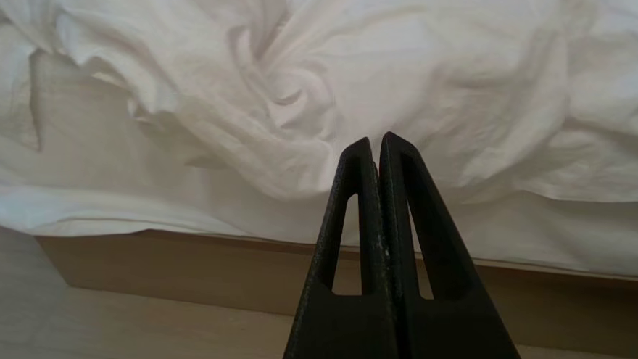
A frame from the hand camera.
**Find the difference in distance from the camera, the point at [22, 252] versus the point at [557, 289].**
0.401m

**The point at [262, 10] — depth?**
0.368m

**Along the viewing direction, how far away is the point at [278, 170]?**
0.320m

**Which of these is closer to the viewer: the point at [534, 233] or the point at [261, 113]?**
The point at [261, 113]

**From where this photo was taken, how far away is the point at [283, 188]?**
0.327m

**Find the distance between the point at [278, 170] and the point at [283, 188].**
0.015m

